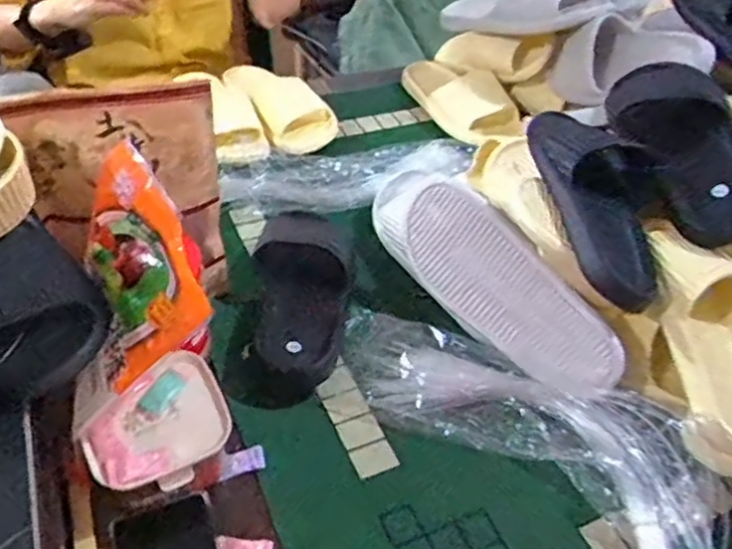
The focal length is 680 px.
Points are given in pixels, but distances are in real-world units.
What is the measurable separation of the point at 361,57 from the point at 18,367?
1.235 m

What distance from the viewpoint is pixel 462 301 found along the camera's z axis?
68.6 centimetres

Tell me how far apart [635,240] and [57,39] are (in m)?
0.863

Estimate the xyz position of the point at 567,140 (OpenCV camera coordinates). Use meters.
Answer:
(0.205, -0.136, 0.688)

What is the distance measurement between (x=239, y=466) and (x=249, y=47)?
2.983 feet

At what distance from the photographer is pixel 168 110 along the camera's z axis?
0.600 metres

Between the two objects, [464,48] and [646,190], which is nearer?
[646,190]

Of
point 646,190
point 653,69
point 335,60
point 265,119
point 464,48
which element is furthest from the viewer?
point 335,60

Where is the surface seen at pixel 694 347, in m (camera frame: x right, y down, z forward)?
(0.290, 0.064, 0.597)

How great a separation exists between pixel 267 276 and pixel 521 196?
11.63 inches

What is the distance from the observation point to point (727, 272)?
24.57 inches

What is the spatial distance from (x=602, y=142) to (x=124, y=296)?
47.2cm

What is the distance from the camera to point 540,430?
62.0 centimetres

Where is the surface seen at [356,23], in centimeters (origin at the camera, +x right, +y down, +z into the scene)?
(-2.1, -56.9, 153.3)

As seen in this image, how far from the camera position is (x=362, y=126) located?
102.8 cm

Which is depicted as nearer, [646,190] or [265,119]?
[646,190]

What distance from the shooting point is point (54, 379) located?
537 mm

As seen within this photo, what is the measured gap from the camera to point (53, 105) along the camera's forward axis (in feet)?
1.842

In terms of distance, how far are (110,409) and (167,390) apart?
0.153 feet

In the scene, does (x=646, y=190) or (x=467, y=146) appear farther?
(x=467, y=146)

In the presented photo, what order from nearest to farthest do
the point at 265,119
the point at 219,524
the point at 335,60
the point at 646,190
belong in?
the point at 219,524, the point at 646,190, the point at 265,119, the point at 335,60

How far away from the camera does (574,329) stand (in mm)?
640

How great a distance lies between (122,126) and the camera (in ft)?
1.943
